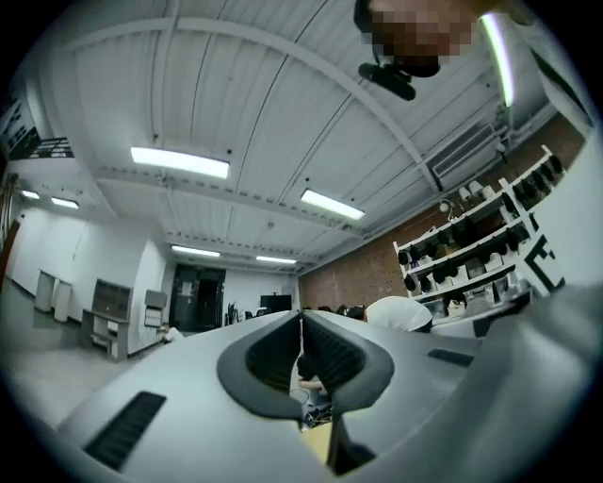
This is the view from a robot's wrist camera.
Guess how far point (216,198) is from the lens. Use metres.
approximately 2.00 meters
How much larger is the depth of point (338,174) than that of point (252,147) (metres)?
approximately 0.48 meters
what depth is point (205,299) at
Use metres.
approximately 3.94 meters
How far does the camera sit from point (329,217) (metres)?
approximately 3.09 meters
